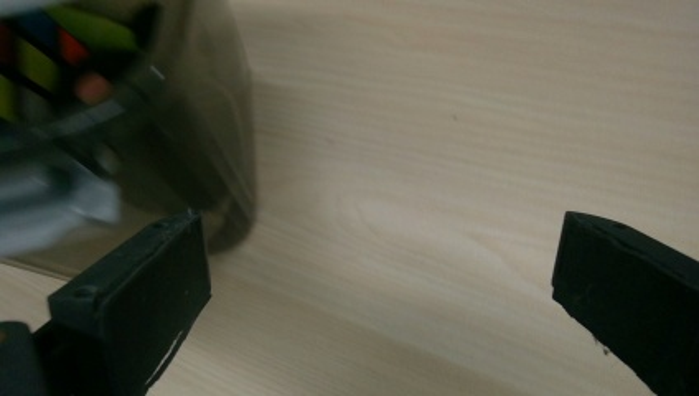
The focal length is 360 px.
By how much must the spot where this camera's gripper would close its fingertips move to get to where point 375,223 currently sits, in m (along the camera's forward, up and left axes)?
(0.105, -0.009, -0.007)

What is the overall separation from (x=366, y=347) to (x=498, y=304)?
0.072 m

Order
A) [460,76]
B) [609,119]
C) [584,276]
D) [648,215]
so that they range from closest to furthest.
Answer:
1. [584,276]
2. [648,215]
3. [609,119]
4. [460,76]

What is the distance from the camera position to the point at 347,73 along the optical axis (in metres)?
0.293

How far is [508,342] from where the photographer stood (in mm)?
175

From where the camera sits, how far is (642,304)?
0.217ft

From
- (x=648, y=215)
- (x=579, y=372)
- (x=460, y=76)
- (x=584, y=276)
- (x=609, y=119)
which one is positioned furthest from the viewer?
(x=460, y=76)

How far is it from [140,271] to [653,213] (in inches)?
9.80

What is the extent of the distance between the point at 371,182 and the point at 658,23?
265 mm

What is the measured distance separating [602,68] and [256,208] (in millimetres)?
268

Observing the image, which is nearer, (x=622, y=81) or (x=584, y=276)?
(x=584, y=276)

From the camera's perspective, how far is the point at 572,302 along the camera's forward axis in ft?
0.266

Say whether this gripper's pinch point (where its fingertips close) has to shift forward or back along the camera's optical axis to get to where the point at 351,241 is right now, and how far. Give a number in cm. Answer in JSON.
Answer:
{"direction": "forward", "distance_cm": 10.1}

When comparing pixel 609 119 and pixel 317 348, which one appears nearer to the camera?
pixel 317 348

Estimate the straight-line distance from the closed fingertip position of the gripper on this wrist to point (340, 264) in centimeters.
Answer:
10.1

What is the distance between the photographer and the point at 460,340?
0.179m

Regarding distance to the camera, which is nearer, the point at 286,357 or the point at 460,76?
the point at 286,357

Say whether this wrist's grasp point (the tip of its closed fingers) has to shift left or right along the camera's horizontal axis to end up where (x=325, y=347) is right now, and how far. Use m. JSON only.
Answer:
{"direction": "left", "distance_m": 0.021}

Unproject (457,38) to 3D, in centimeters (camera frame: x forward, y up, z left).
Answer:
(29.9, 13.3, -9.1)

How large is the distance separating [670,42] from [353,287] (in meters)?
0.299

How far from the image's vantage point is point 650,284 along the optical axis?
0.064 meters

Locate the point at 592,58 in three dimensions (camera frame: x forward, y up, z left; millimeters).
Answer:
(267, 104, -183)

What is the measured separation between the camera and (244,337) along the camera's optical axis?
0.631 feet

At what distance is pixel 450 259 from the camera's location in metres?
0.200

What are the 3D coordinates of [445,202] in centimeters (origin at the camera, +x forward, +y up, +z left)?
(21.9, -0.3, -5.9)

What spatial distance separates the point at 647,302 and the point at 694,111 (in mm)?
249

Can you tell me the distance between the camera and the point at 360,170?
0.786 feet
